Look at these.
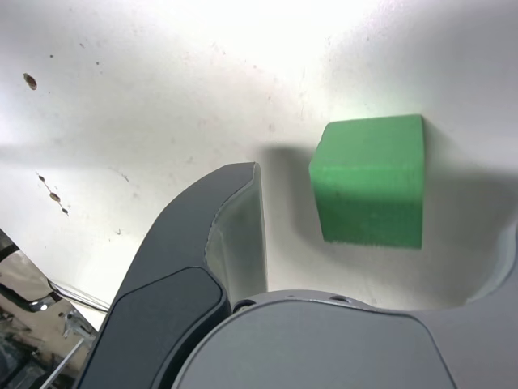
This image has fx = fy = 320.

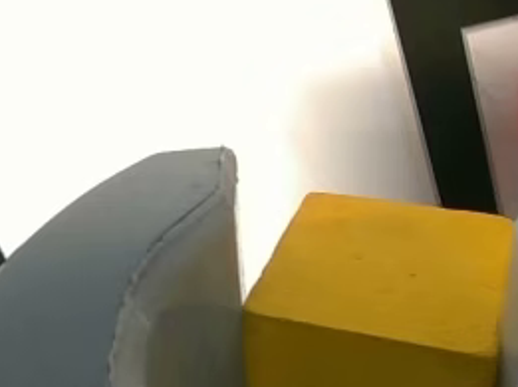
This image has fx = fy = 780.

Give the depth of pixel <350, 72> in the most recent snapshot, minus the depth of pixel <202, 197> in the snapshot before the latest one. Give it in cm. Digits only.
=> 13.6
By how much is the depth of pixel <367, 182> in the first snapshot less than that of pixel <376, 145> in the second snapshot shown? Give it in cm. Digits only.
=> 14.2
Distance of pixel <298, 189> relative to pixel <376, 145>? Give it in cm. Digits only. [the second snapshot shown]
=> 3.1
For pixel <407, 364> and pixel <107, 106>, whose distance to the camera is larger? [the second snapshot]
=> pixel <107, 106>
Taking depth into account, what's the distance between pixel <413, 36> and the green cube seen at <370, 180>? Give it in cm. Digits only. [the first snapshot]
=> 5.8
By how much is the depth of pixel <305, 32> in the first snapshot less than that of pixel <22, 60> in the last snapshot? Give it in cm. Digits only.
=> 13.3
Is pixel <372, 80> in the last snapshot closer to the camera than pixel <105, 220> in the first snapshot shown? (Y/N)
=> Y
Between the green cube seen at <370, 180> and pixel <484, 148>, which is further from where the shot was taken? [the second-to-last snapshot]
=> pixel <484, 148>
